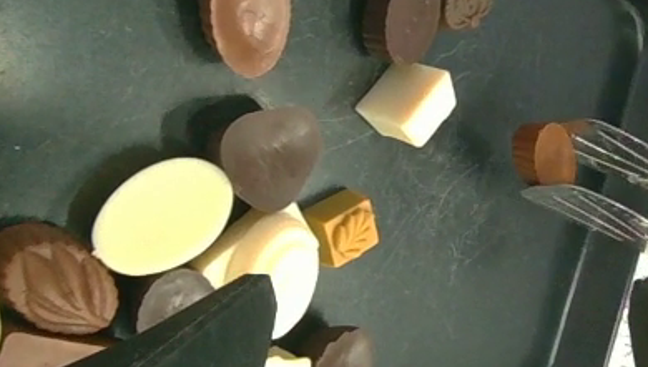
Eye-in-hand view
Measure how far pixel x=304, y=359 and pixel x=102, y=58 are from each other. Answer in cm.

They're about 11.2 cm apart.

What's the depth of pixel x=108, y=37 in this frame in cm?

Close to 20.7 cm.

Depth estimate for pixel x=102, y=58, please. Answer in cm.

About 20.7 cm from the camera.

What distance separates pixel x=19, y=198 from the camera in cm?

Pixel x=19, y=198 sits about 20.1 cm away.

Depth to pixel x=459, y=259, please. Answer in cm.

30.6 cm or so.

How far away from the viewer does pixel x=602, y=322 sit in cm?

The depth is 35.6 cm.

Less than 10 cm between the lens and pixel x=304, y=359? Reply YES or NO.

NO

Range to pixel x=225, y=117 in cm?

I'd say 23.1 cm.

